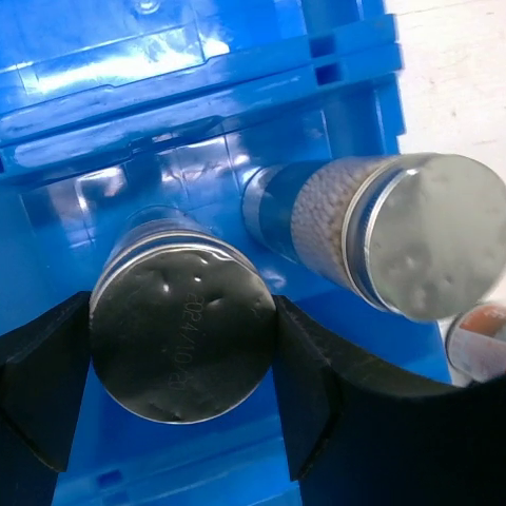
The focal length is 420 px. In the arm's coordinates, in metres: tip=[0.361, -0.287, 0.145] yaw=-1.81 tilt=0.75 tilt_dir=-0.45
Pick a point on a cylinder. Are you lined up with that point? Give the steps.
Cylinder: at (183, 310)
Spot straight below the gripper: (180, 303)
Offset right in the picture ≈ -0.003 m
Offset up in the picture ≈ 0.004 m
Picture right, in the arm's axes = (cos(yaw), sin(yaw)) = (cos(-1.81), sin(-1.81)) = (-0.237, -0.972)
Picture up, in the arm's axes = (-sin(yaw), cos(yaw)) = (0.972, -0.237)
Move = offset right × picture right + offset up × picture up = -0.003 × (-0.237, -0.972) + 0.004 × (0.972, -0.237) = (0.005, 0.002) m
Target = tip + move = (0.361, -0.287) + (0.005, 0.002) = (0.366, -0.285) m
Distance to move = √(0.005² + 0.002²) = 0.005 m
Lined up (within 0.02 m)? 0.005 < 0.02, so yes
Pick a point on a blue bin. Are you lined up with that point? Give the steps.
Blue bin: at (28, 121)
Spot straight below the gripper: (180, 303)
Offset right in the picture ≈ -0.053 m
Offset up in the picture ≈ 0.065 m
Picture right, in the arm's axes = (cos(yaw), sin(yaw)) = (cos(-1.81), sin(-1.81)) = (-0.237, -0.972)
Picture up, in the arm's axes = (-sin(yaw), cos(yaw)) = (0.972, -0.237)
Move = offset right × picture right + offset up × picture up = -0.053 × (-0.237, -0.972) + 0.065 × (0.972, -0.237) = (0.076, 0.036) m
Target = tip + move = (0.361, -0.287) + (0.076, 0.036) = (0.437, -0.251) m
Distance to move = √(0.076² + 0.036²) = 0.084 m
Lined up (within 0.02 m)? 0.084 ≥ 0.02, so no
